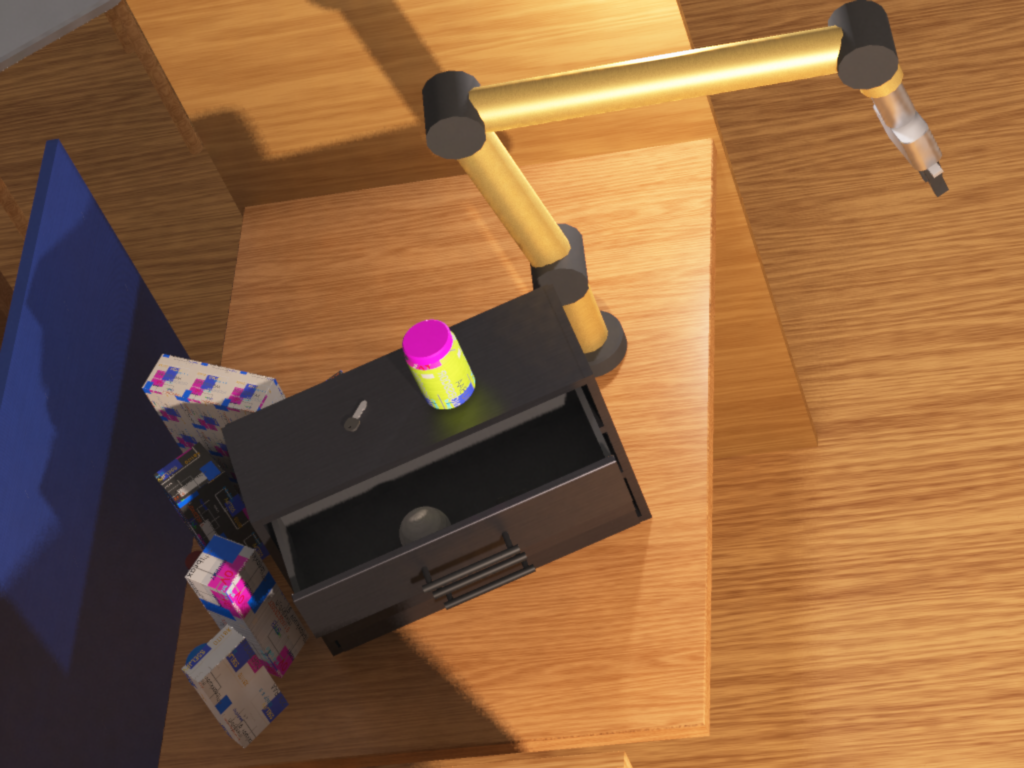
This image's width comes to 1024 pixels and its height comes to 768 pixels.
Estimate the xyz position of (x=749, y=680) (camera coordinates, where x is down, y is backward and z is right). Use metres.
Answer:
(0.481, -4.328, 0.385)

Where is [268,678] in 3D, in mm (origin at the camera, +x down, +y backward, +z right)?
(387, -3504, -320)

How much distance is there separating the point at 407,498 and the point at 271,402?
9.27 inches

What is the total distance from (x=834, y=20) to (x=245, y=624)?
3.568 ft

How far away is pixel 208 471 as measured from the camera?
3582 millimetres

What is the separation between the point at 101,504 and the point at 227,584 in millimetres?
693

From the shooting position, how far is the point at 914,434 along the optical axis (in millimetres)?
4533

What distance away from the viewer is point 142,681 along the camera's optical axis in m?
4.142

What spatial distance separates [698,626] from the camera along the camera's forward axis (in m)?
3.457

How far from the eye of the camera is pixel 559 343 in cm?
338.6

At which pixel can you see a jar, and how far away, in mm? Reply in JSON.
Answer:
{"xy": [438, 364], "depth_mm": 3300}

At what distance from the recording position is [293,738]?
352.6 centimetres

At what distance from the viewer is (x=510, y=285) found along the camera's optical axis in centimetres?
390.6

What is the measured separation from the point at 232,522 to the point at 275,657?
0.670ft

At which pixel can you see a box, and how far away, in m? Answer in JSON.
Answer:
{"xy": [248, 602], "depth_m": 3.476}

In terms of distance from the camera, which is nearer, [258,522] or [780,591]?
[258,522]

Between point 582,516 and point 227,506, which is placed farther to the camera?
point 227,506

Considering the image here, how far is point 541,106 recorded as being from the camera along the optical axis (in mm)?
3368

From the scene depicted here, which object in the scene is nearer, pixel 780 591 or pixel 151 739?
pixel 151 739
